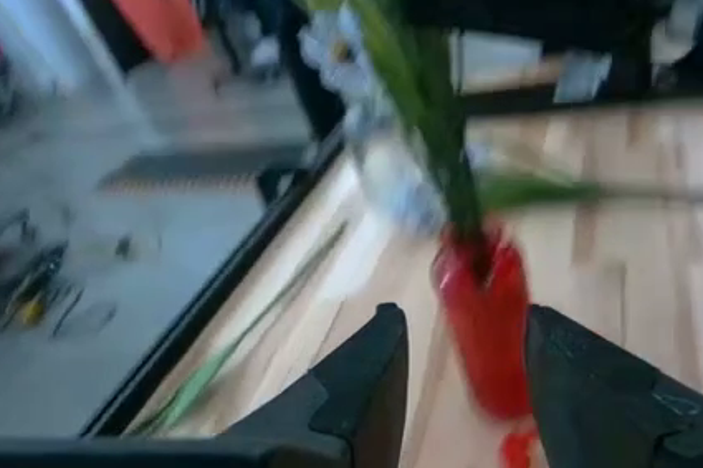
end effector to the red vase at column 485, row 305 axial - 0.152 m.
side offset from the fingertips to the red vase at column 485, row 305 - Right by 0.024 m.
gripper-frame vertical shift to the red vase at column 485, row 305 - Down by 0.074 m.
